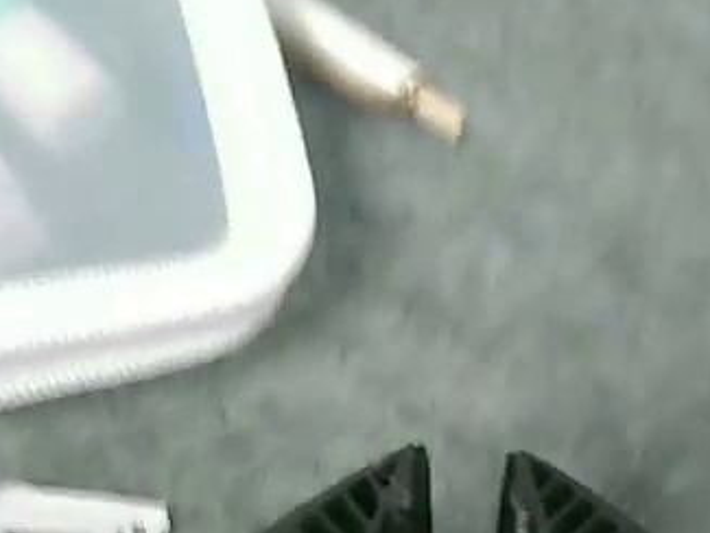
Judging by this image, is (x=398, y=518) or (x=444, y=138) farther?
(x=444, y=138)

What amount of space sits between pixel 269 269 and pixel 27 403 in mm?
54

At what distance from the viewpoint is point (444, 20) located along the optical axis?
0.231m

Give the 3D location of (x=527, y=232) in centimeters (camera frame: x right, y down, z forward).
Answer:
(3.7, -0.7, 21.2)

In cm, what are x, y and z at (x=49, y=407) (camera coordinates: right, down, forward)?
(-5.4, 2.5, 18.7)

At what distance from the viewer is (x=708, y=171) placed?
0.732 ft

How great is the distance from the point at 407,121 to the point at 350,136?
1.3 cm

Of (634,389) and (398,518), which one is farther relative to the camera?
(634,389)

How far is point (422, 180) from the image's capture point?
0.703 feet

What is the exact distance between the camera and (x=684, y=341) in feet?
0.673

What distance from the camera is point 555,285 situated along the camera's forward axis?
0.208 meters

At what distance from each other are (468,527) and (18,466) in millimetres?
81

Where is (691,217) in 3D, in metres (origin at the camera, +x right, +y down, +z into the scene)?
(0.077, -0.011, 0.218)

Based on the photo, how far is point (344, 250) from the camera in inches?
8.11

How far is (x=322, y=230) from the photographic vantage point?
8.17 inches

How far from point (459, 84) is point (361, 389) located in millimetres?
76

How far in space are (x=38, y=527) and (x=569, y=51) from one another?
15.2 centimetres

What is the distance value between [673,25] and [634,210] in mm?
55

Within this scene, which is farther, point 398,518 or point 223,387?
point 223,387

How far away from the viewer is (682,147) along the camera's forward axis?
0.225 meters

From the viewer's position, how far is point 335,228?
20.8 centimetres
